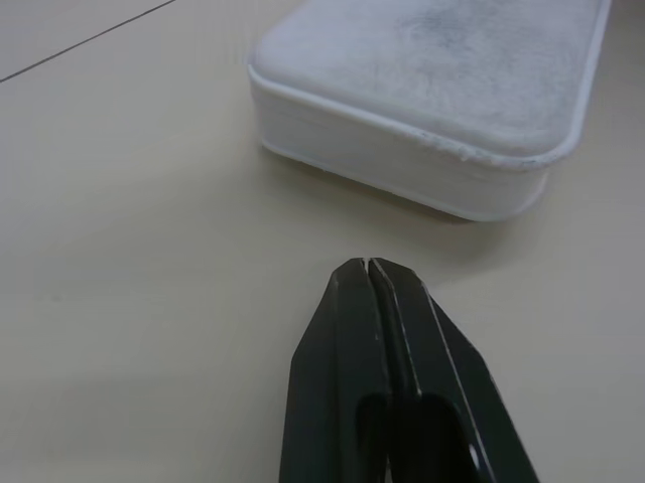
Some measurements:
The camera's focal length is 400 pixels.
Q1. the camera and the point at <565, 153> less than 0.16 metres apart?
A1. yes

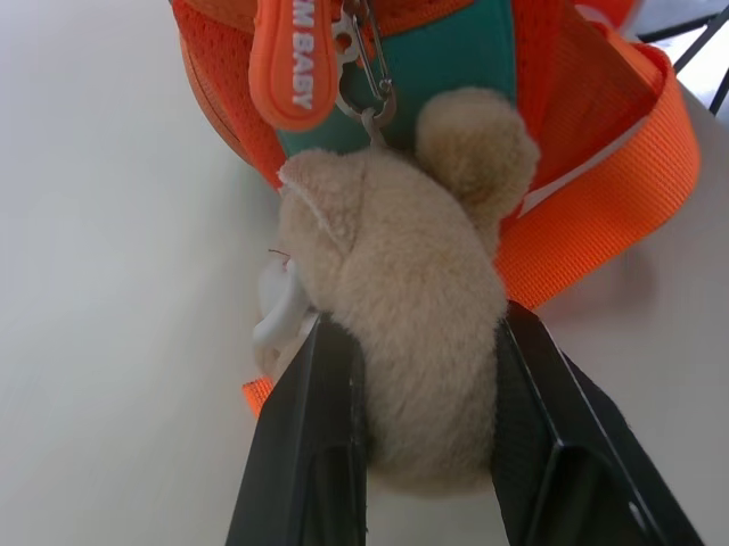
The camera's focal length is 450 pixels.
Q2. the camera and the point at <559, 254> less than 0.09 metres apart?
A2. no

